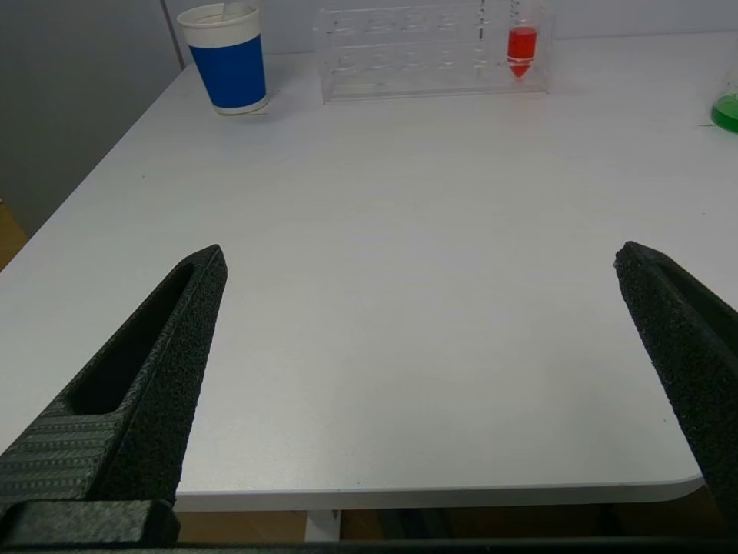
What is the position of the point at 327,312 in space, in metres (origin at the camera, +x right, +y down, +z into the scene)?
(-0.024, 0.022, 0.302)

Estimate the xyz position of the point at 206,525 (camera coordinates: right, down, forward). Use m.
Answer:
(-0.078, 0.119, 0.240)

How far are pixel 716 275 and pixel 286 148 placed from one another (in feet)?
1.167

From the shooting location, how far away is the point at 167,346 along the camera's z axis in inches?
3.52

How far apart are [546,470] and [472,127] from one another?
13.25 inches

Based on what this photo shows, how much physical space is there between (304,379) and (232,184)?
0.724 feet

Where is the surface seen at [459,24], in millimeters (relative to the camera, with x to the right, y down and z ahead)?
(115, -321, 620)

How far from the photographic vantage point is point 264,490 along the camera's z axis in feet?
0.734

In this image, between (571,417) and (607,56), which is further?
(607,56)

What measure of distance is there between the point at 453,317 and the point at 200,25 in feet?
1.210

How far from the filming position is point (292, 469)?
22.9cm

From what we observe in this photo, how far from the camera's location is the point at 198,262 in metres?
0.110

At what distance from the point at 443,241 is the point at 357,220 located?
0.068 metres

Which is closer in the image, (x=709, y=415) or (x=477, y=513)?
(x=709, y=415)

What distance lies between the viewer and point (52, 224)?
1.313ft

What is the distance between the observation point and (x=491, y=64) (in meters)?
0.522

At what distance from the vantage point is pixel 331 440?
238mm

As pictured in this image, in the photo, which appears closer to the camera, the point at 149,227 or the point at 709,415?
the point at 709,415

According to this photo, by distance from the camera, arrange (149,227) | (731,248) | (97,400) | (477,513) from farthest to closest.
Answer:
(149,227), (731,248), (477,513), (97,400)

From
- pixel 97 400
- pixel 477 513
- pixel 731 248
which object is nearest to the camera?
pixel 97 400

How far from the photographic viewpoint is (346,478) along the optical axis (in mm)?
224

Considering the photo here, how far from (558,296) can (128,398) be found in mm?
262

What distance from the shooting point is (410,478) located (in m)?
0.220
